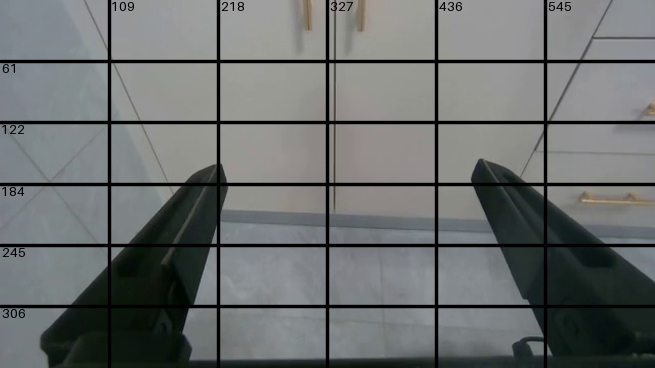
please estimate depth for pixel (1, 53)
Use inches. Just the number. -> 18.2
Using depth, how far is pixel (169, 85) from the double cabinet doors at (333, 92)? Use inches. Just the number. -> 12.9
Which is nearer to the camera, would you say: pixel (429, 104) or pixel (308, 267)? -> pixel (429, 104)
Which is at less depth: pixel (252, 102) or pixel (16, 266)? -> pixel (16, 266)
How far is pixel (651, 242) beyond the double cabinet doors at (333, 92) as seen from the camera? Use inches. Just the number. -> 11.1
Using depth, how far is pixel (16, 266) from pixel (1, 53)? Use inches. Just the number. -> 12.2
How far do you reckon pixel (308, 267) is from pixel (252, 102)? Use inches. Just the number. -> 18.8
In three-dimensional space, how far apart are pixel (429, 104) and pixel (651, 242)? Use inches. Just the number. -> 32.9
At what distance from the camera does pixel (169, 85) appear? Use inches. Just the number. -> 26.0
